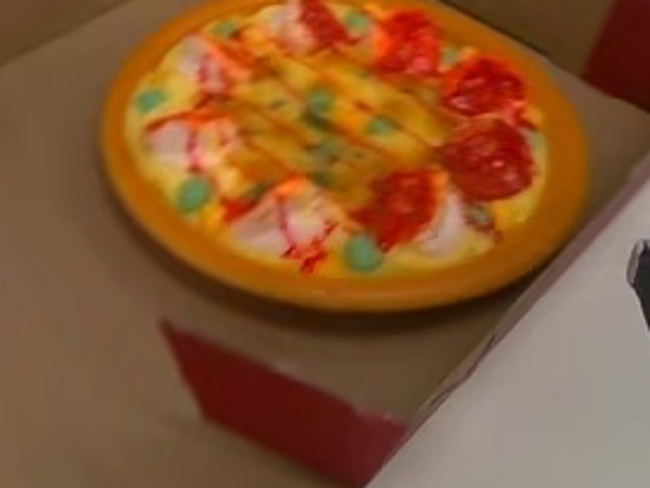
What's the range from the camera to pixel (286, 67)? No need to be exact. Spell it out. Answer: Three hundred forty-two millimetres.
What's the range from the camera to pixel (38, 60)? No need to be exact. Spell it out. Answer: Three hundred fifty-one millimetres.
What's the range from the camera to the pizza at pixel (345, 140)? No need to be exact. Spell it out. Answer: Three hundred nineteen millimetres.
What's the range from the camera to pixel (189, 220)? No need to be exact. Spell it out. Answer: Two hundred eighty-eight millimetres.
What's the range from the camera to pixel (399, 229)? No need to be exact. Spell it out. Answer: Two hundred ninety-two millimetres.
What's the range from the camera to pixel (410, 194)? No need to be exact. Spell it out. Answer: Three hundred two millimetres.
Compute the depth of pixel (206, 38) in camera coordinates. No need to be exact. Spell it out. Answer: Three hundred forty-six millimetres.
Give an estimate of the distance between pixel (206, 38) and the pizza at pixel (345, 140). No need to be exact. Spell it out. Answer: Seventy-one millimetres.
